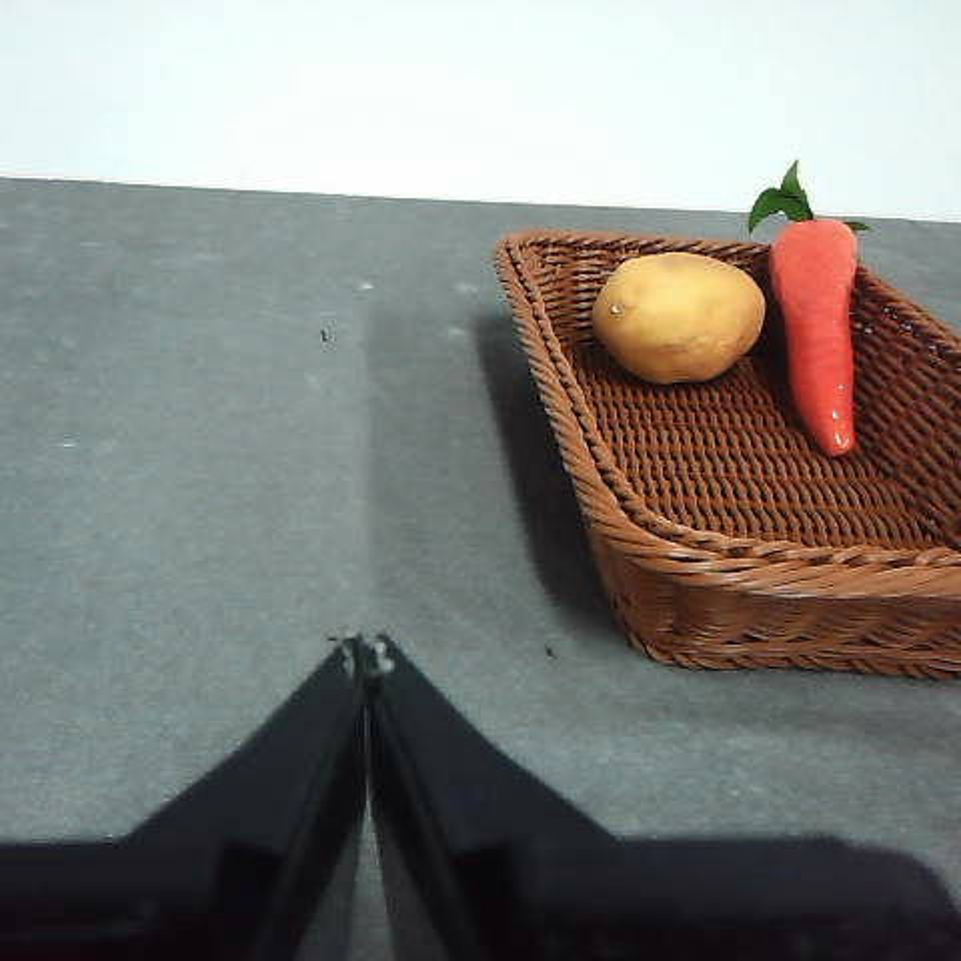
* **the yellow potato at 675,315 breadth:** 3.1 inches.
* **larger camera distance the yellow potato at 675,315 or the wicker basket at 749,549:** The yellow potato.
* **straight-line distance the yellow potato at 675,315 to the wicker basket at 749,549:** 7.6 inches.
